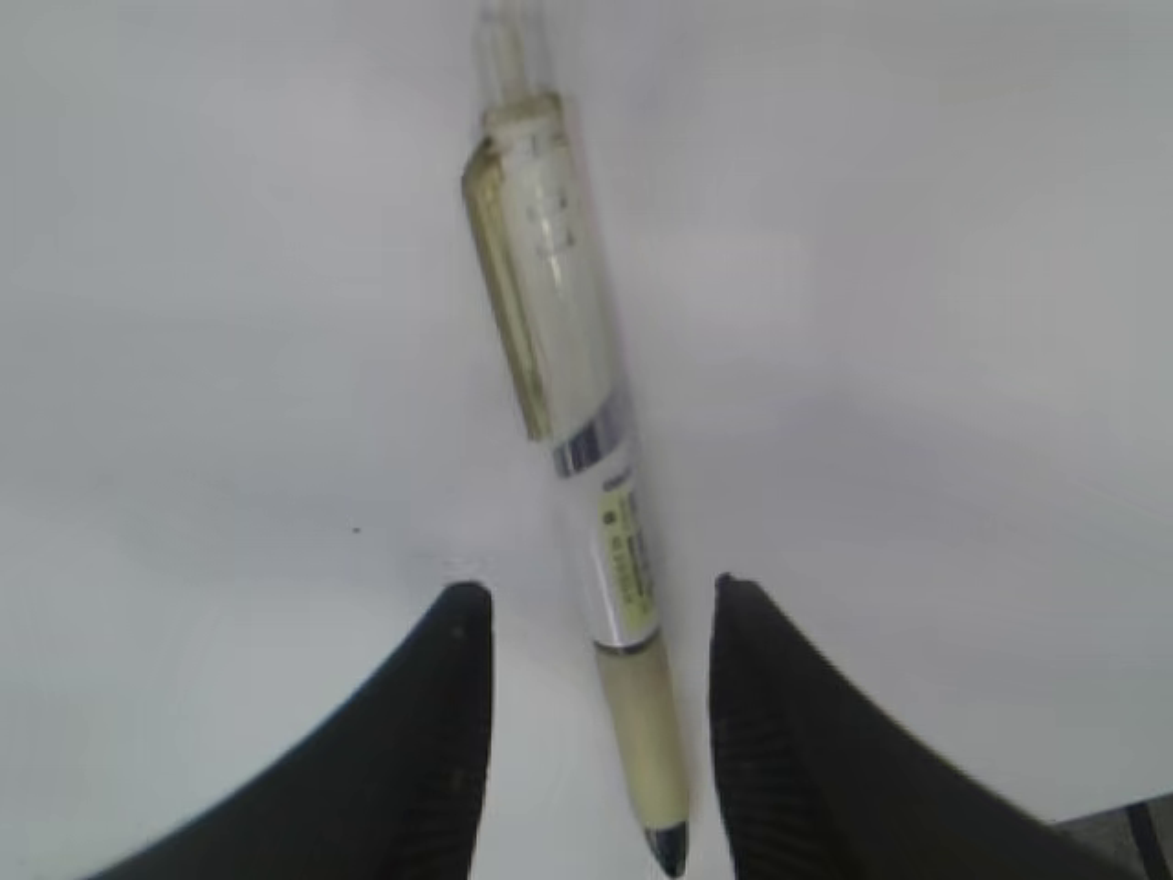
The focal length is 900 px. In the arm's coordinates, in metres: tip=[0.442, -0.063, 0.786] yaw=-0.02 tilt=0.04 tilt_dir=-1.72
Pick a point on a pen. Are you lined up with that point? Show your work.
Pen: at (578, 497)
Going straight down, the gripper lands at: (603, 569)
Offset right in the picture ≈ -0.004 m
Offset up in the picture ≈ 0.011 m
Picture right, in the arm's axes = (cos(yaw), sin(yaw)) = (cos(-0.02), sin(-0.02)) = (1.000, -0.020)
Picture up, in the arm's axes = (-sin(yaw), cos(yaw)) = (0.020, 1.000)
Move = offset right × picture right + offset up × picture up = -0.004 × (1.000, -0.020) + 0.011 × (0.020, 1.000) = (-0.004, 0.011) m
New position = tip + move = (0.442, -0.063) + (-0.004, 0.011) = (0.438, -0.052) m
Length of the move = √((-0.004)² + 0.011²) = 0.012 m
Lined up (within 0.02 m)? 0.012 < 0.02, so yes
